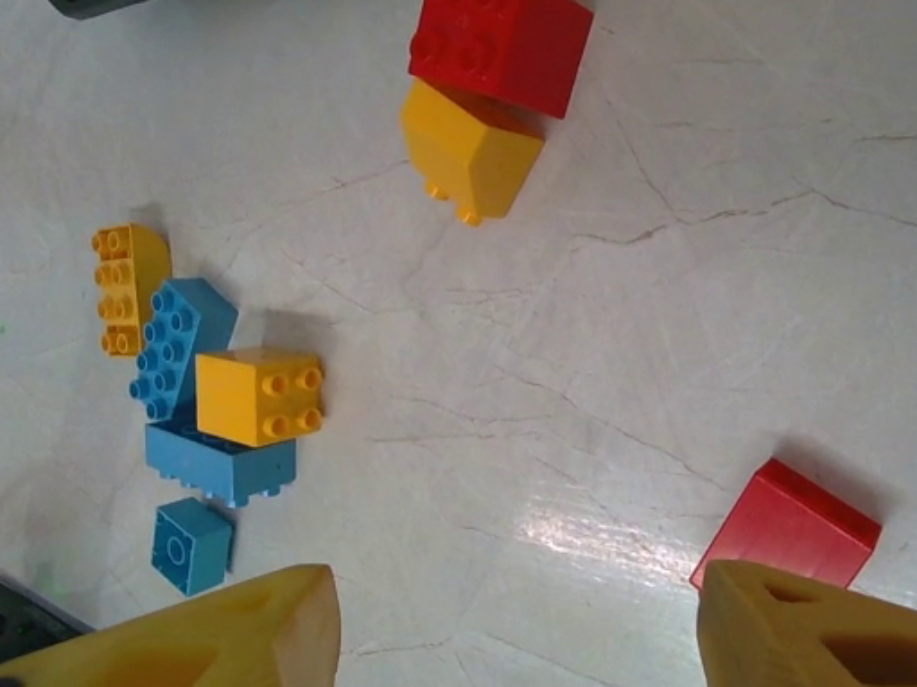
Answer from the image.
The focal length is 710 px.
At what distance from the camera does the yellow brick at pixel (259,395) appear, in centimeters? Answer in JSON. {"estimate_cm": 26.4}
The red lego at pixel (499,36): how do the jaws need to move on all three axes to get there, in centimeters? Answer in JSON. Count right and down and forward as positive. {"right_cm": -0.3, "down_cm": -6.2, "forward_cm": 12.9}
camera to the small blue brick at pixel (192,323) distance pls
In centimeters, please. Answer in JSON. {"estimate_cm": 30.4}
